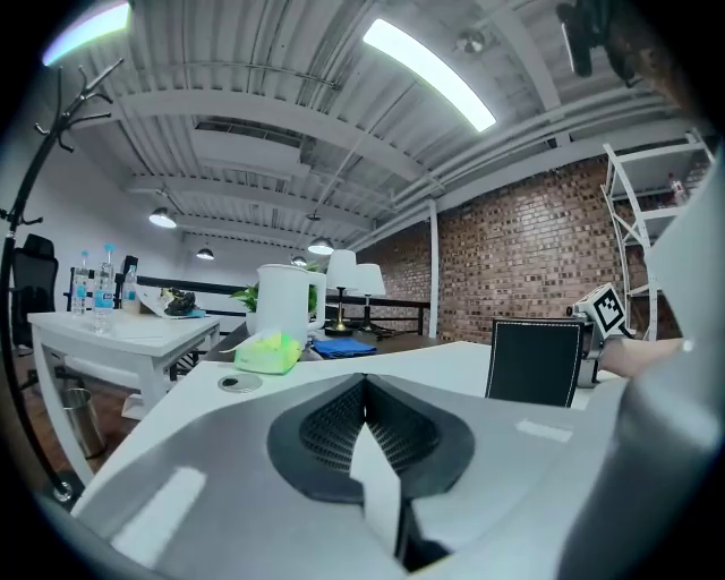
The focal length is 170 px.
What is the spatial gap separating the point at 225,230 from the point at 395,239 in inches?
172.16

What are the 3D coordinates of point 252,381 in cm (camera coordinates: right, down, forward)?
(-16.6, 13.7, 21.2)

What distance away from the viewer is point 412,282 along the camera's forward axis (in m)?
2.91

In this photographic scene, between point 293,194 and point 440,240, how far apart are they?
3014 millimetres

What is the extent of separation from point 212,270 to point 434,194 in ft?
18.51

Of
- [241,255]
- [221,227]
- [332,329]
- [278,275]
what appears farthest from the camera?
[241,255]

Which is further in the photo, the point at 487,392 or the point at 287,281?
the point at 287,281

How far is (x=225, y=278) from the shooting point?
159.19 inches

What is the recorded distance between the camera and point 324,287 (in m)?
0.52

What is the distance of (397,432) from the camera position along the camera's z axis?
0.241ft

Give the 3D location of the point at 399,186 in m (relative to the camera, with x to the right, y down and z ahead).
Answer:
(0.650, -1.858, 2.751)

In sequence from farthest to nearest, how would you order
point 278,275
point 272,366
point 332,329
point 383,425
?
point 332,329 > point 278,275 > point 272,366 > point 383,425

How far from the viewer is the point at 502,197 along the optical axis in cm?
160.0

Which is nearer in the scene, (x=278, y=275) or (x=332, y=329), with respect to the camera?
(x=278, y=275)

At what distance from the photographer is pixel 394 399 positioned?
76 mm

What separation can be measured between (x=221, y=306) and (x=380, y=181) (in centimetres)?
420.0

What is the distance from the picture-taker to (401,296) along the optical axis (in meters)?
3.14

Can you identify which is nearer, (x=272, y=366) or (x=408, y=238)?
(x=272, y=366)

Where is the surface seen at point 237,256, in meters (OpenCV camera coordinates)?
(-3.620, -0.968, 4.249)

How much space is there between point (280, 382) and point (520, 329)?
12.27 inches

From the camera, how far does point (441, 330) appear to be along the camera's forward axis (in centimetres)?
231.9

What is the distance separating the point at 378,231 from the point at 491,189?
240.0cm

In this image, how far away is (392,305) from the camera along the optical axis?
7.133 feet
